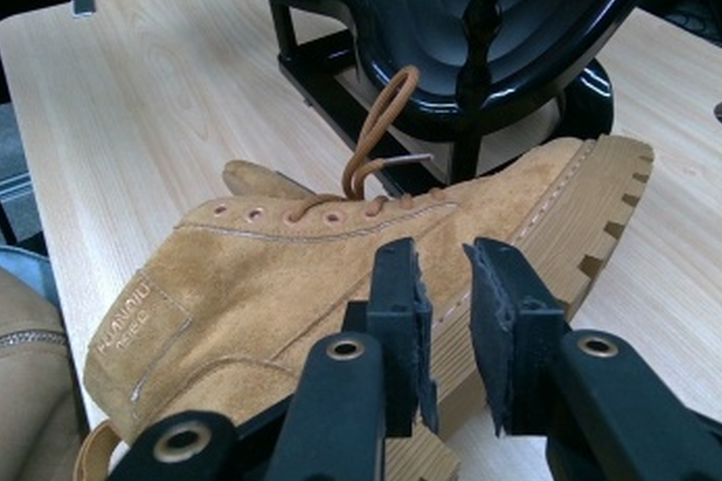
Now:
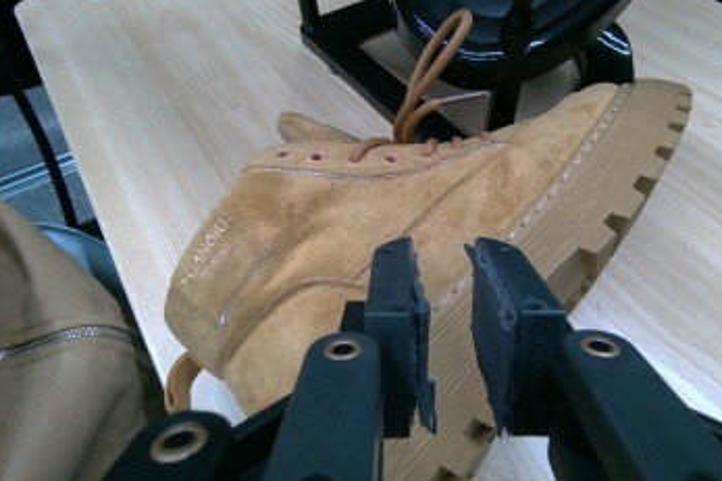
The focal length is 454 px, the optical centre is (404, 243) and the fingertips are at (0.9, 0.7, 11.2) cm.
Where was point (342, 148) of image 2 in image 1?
[282, 206]
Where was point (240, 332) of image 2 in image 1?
[154, 408]
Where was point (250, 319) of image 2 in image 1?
[165, 395]
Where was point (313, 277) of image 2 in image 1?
[232, 354]
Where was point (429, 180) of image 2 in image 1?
[369, 245]
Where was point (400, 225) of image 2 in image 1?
[330, 299]
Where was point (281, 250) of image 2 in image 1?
[204, 320]
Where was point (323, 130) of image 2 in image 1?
[269, 181]
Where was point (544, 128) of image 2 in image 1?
[495, 191]
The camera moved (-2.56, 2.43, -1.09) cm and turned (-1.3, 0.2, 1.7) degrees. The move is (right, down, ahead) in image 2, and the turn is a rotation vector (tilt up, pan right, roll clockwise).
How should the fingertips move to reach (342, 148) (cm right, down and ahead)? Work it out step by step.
Same point in image 1: (282, 206)
Lens distortion: small
Without the rotation = (282, 206) rotated by (1.3, -0.2, -1.7) degrees = (279, 199)
Shift in x = 279 - 342 = -63 px
Pixels from centre = 279 - 404 = -125 px
Depth = (focal length * move right - pixels from centre * move ahead) / shift = (454 * (-2.56) - (-125) * (-1.09)) / (-63) = (-1162.24 - 136.25) / (-63) = -1298.49 / (-63) = 20.6 cm
Right of the camera = (x - centre x) * depth / focal length = (342 - 404) * 20.6 / 454 = -2.8 cm
Down from the camera = (y - centre y) * depth / focal length = (148 - 243) * 20.6 / 454 = -4.3 cm
From the fingertips = (right, down, depth) - fingertips = (-2.8, -4.3, 20.6) - (0.9, 0.7, 11.2) = (-3.7, -5.0, 9.4) cm
Between the fingers? no
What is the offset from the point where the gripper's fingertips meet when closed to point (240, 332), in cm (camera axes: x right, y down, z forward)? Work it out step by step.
Same point in image 1: (154, 408)
Lens distortion: small
Without the rotation = (154, 408) rotated by (1.3, -0.2, -1.7) degrees = (159, 404)
Shift in x = 159 - 240 = -81 px
Pixels from centre = 159 - 404 = -245 px
Depth = (focal length * move right - pixels from centre * move ahead) / shift = (454 * (-2.56) - (-245) * (-1.09)) / (-81) = (-1162.24 - 267.05) / (-81) = -1429.29 / (-81) = 17.6 cm
Right of the camera = (x - centre x) * depth / focal length = (240 - 404) * 17.6 / 454 = -6.4 cm
Down from the camera = (y - centre y) * depth / focal length = (332 - 243) * 17.6 / 454 = 3.5 cm
From the fingertips = (right, down, depth) - fingertips = (-6.4, 3.5, 17.6) - (0.9, 0.7, 11.2) = (-7.3, 2.8, 6.4) cm
Between the fingers? no
